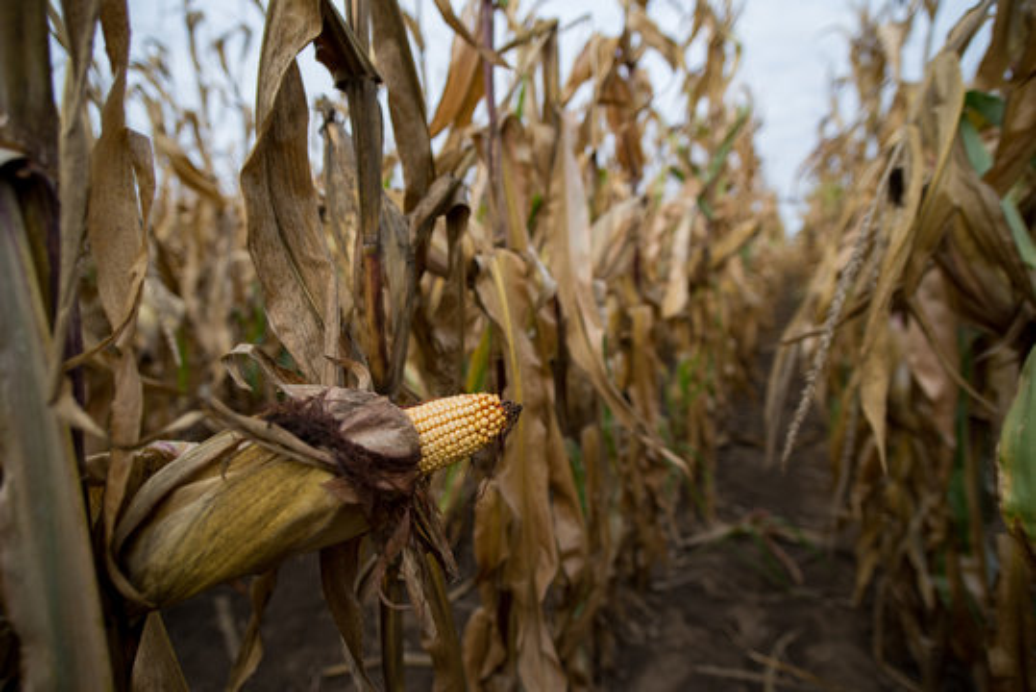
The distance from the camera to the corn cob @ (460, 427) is 325 millimeters.
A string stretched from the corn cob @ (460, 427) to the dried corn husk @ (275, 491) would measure 90 millimeters.
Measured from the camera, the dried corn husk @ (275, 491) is 298 millimeters away.
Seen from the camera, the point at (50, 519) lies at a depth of 271 millimeters.
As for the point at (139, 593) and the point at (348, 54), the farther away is the point at (348, 54).
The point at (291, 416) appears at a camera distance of 307 millimeters.
